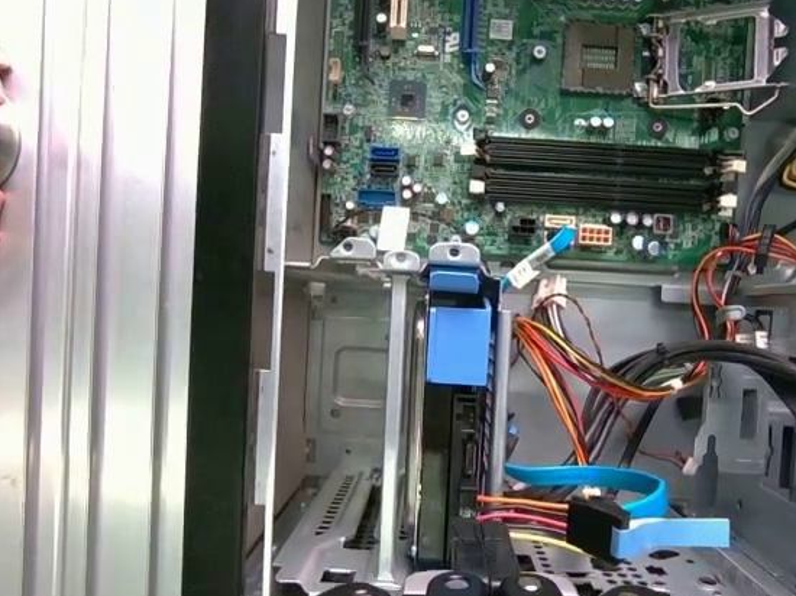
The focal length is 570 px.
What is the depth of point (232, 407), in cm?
17.9
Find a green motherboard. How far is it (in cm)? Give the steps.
Location: (552, 28)
Edge pixels: (323, 119), (740, 119)
Size in pixels = 740 − 323 = 417 px
Physical size ≈ 24.1 cm
Distance = focal length × physical size ÷ size in pixels = 570 × 24.1 ÷ 417 = 32.9 cm
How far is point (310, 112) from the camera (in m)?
0.309
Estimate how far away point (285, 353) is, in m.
0.289
